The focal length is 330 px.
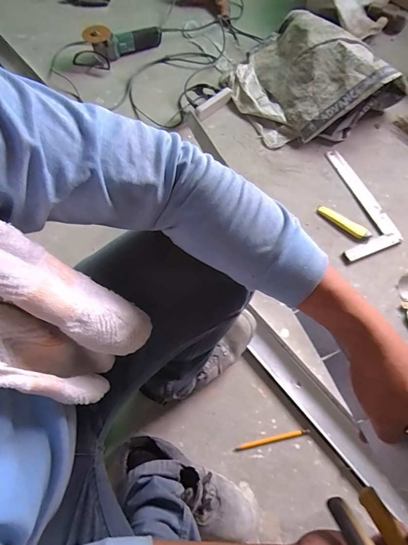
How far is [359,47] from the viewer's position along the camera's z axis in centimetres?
100.7

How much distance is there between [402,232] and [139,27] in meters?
1.27

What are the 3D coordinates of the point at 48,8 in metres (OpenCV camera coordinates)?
(-0.696, -1.186, 1.499)

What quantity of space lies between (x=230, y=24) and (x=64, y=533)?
160.9cm

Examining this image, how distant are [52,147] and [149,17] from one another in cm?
150.2

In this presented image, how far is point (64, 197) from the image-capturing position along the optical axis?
0.857 feet

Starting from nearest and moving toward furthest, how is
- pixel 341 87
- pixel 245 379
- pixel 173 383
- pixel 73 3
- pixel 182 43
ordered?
pixel 173 383 → pixel 245 379 → pixel 341 87 → pixel 182 43 → pixel 73 3

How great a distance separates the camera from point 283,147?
1.05 meters

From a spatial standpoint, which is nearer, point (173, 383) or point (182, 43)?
point (173, 383)

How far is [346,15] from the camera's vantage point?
112.2cm

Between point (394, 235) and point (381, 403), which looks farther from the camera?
point (394, 235)

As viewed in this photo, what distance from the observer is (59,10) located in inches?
58.20

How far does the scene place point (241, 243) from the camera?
1.029 feet

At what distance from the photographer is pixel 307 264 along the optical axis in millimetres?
309

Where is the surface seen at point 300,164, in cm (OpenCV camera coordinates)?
(29.3, -33.0, 101.7)

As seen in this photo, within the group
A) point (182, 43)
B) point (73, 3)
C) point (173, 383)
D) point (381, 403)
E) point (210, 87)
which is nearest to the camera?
point (381, 403)

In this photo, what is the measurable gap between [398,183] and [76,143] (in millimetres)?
1000

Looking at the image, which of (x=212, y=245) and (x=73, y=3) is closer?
(x=212, y=245)

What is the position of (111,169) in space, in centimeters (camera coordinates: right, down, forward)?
(-7.7, -8.5, 27.7)

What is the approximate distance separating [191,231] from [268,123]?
0.89 m

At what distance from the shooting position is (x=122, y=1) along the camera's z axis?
4.757 feet

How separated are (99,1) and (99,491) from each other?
1805mm

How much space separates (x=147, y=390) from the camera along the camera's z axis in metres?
0.66
